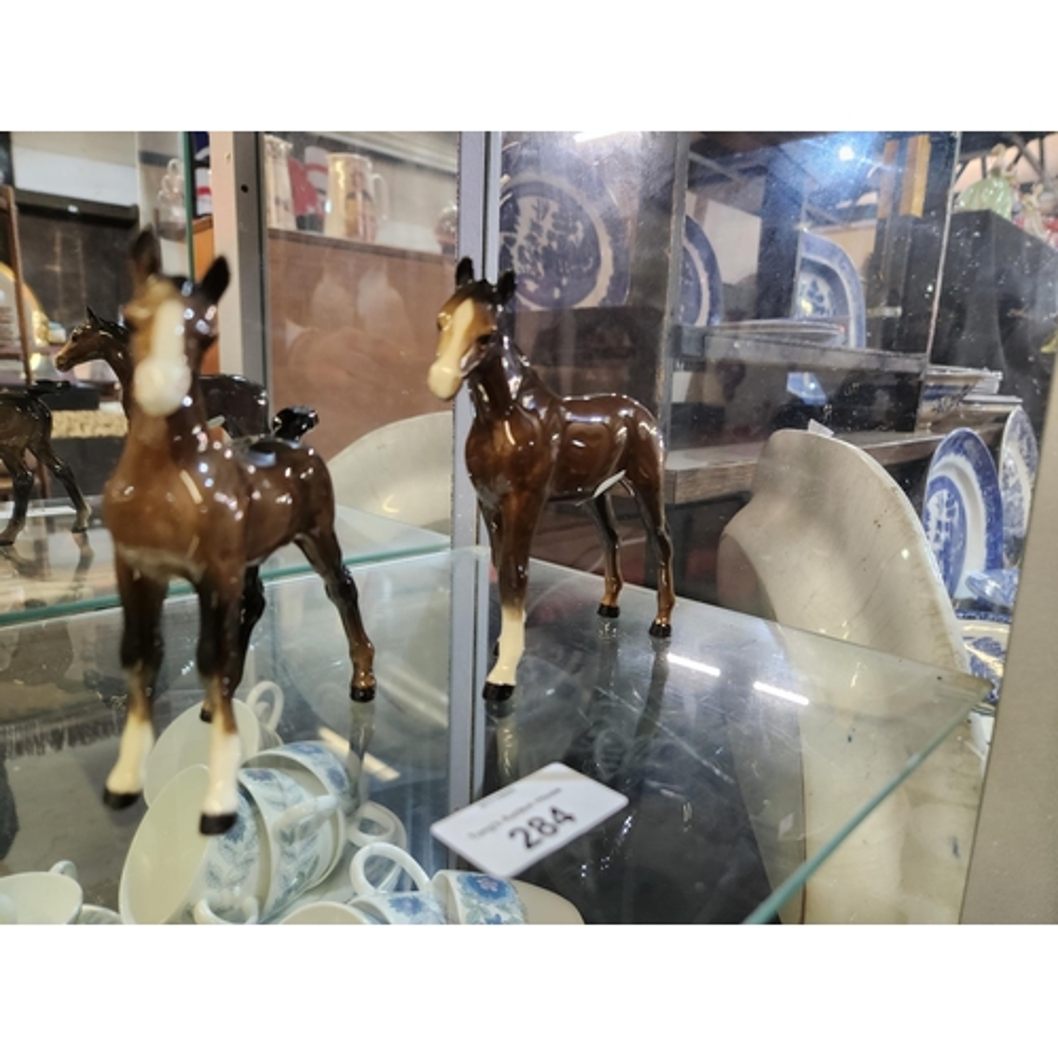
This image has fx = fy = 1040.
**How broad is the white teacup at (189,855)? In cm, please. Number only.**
8

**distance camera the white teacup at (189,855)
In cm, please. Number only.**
50

